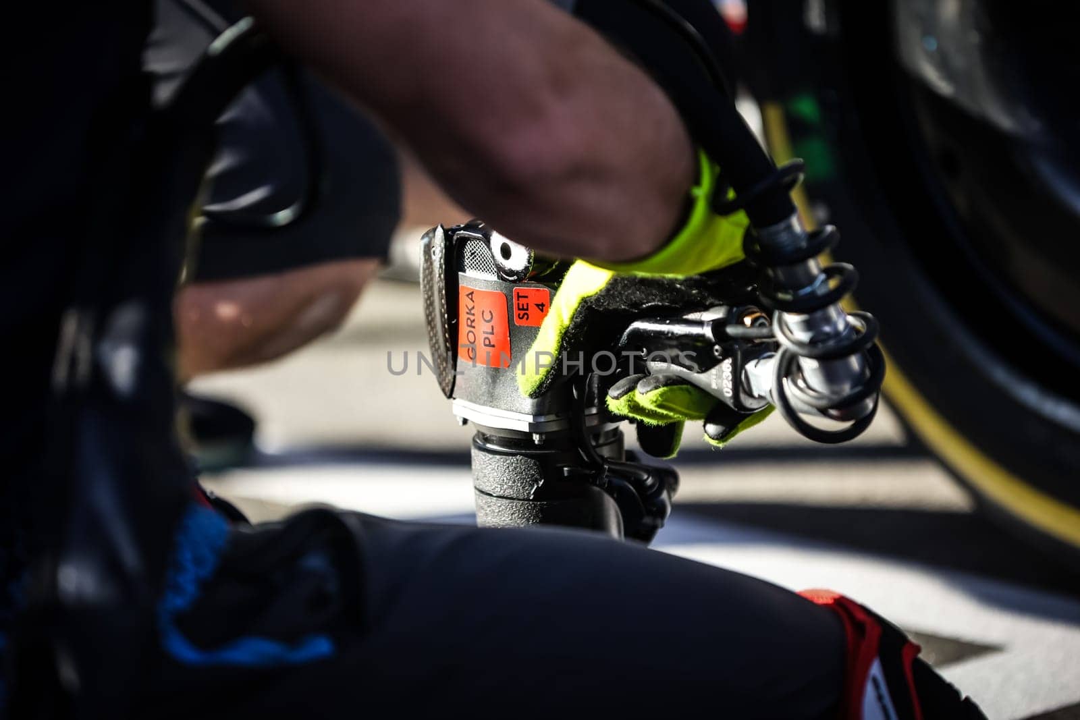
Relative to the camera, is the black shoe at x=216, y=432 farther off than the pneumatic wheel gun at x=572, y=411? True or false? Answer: true
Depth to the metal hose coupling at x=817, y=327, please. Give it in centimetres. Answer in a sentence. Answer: Seen from the camera, the metal hose coupling at x=817, y=327 lies at a depth of 79.4 centimetres.
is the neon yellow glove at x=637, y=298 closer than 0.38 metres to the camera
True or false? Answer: false
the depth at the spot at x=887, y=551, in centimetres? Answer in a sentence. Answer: Relative to the camera, the spot at x=887, y=551 sits at a depth of 134.8 centimetres.
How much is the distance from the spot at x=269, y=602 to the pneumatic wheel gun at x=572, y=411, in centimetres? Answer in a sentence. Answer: Going straight from the spot at x=269, y=602 to the pneumatic wheel gun at x=572, y=411 covers 31.8 centimetres.
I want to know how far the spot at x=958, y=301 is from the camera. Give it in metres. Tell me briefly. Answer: The spot at x=958, y=301 is at a depth of 1.345 metres.
